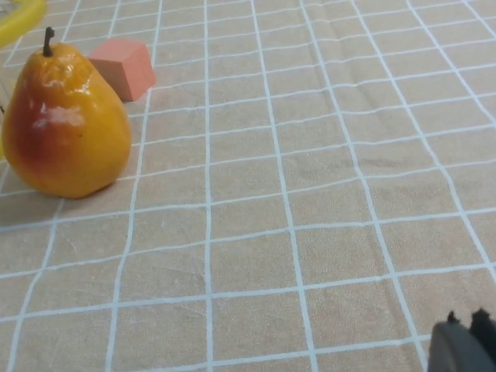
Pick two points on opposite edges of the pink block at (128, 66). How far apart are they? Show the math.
Actual size ≈ 4.9 cm
Edges: (107, 40), (147, 89)
Size in pixels = √((147 - 107)² + (89 - 40)²) = 63 px
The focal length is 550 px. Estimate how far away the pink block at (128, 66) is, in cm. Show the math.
Depth = focal length · actual size / size in pixels = 550 · 4.9 / 63 = 42.8 cm
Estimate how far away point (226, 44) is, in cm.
51.0
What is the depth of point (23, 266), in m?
0.332
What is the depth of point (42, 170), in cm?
33.7
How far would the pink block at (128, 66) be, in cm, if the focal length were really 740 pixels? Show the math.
Depth = focal length · actual size / size in pixels = 740 · 4.9 / 63 = 57.6 cm
